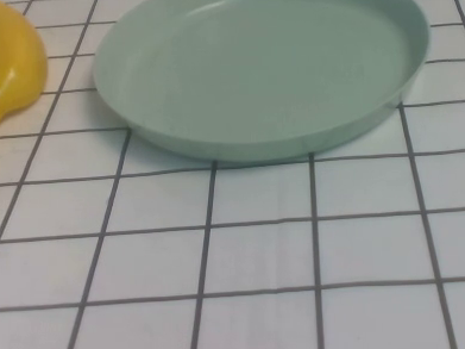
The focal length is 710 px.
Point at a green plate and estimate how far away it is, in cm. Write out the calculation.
Pixel: (263, 62)
Edge pixels: (97, 84), (428, 43)
Apparent span = sqrt((428 - 97)^2 + (84 - 43)^2) = 334 px
True span: about 18.4 cm
Depth = focal length * true span / apparent span = 710 * 18.4 / 334 = 39.1 cm
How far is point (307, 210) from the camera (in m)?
0.32
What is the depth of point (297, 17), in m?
0.45
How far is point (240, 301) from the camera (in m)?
0.28
